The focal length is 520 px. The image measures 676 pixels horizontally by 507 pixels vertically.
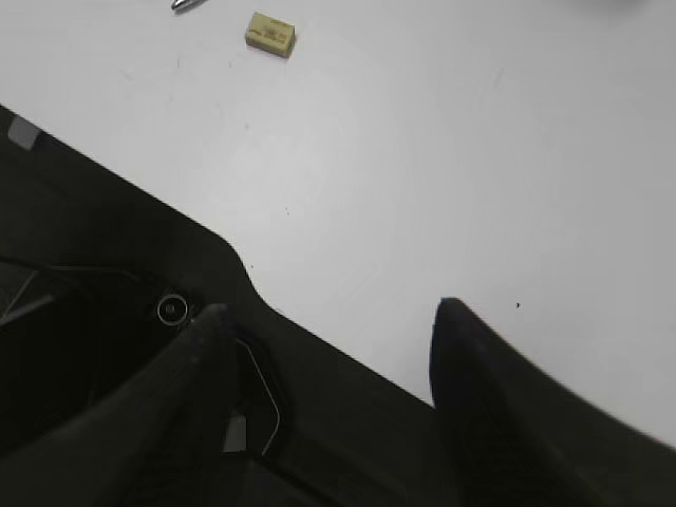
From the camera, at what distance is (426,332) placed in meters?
0.355

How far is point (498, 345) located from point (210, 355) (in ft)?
0.176

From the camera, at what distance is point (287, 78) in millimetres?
384

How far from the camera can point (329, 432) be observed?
107.1 centimetres

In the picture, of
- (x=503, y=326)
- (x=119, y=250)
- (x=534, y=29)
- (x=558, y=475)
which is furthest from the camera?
(x=119, y=250)

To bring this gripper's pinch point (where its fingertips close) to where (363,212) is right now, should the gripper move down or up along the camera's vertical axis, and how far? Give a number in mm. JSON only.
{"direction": "up", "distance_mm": 40}

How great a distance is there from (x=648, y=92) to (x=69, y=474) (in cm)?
44.1

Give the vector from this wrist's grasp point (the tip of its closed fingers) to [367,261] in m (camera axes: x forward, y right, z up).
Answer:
(0.242, 0.020, 0.006)

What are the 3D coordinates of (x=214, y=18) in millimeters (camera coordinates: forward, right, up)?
(389, -93, 160)

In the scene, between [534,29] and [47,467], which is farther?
[534,29]

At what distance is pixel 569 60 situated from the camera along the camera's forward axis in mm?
393

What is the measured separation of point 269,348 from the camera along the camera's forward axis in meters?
1.090

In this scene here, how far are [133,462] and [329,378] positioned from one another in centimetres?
105.8

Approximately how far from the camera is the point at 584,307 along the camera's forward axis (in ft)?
1.184

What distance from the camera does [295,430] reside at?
107.2cm

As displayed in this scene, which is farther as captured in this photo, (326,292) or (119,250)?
(119,250)

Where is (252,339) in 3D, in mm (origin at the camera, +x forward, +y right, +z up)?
(1090, -183, -224)

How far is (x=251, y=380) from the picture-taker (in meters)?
1.083

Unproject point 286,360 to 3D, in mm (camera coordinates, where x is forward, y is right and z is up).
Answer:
(1089, -112, -268)

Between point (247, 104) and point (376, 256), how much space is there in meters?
0.145

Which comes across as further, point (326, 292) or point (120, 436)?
point (326, 292)

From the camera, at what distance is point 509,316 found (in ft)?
1.177

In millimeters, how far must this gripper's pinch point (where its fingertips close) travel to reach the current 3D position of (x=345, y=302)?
238

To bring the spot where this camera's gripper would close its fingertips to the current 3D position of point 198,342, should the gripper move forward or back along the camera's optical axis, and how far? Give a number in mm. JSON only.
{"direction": "back", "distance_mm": 24}

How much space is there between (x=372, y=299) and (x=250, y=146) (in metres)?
0.140

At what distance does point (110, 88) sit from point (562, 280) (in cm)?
35.0

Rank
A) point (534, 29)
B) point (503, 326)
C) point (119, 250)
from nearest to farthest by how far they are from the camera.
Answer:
point (503, 326) → point (534, 29) → point (119, 250)
